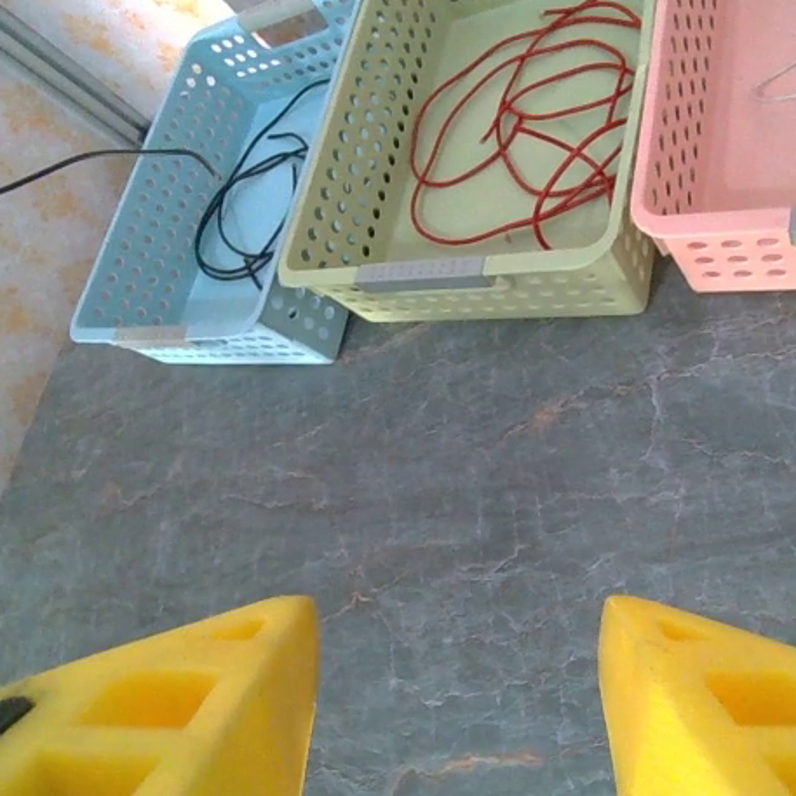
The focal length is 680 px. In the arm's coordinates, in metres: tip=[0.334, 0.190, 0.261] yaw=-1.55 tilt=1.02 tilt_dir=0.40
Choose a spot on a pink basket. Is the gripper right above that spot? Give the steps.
Pink basket: at (755, 190)
Going straight down, the gripper lands at: (761, 679)
Error right in the picture ≈ 0.042 m
Error up in the picture ≈ 0.235 m
Picture right, in the arm's axes = (cos(yaw), sin(yaw)) = (cos(-1.55), sin(-1.55)) = (0.021, -1.000)
Picture up, in the arm's axes = (-sin(yaw), cos(yaw)) = (1.000, 0.021)
Move = error right × picture right + error up × picture up = 0.042 × (0.021, -1.000) + 0.235 × (1.000, 0.021) = (0.236, -0.037) m
Goal = tip + move = (0.334, 0.190) + (0.236, -0.037) = (0.570, 0.153) m
Length of the move = √(0.236² + (-0.037)²) = 0.239 m
Lined up (within 0.02 m)? 0.239 ≥ 0.02, so no
